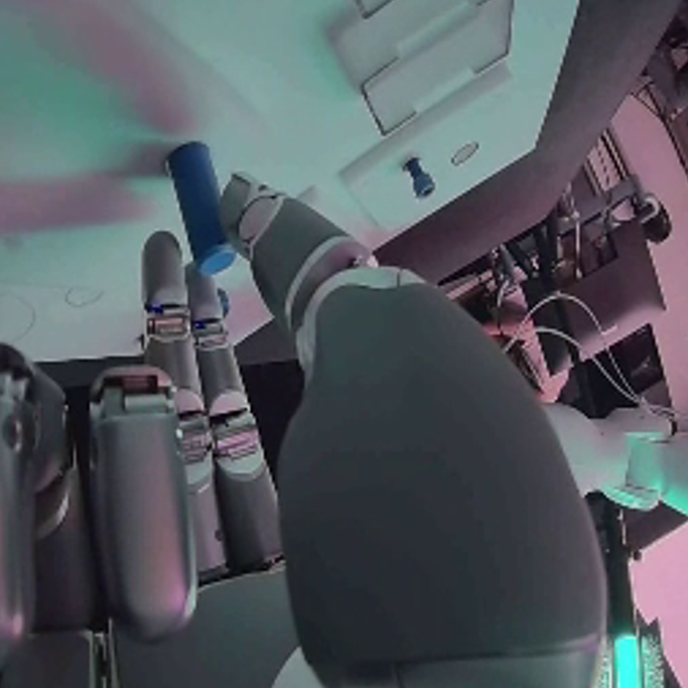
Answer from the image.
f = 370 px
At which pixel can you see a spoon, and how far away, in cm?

I'd need a view that shows the spoon, and this one doesn't.

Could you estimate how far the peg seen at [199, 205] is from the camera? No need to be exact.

11 centimeters

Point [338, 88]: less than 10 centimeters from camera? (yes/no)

no

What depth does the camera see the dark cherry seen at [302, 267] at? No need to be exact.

I can't spot any dark cherry.

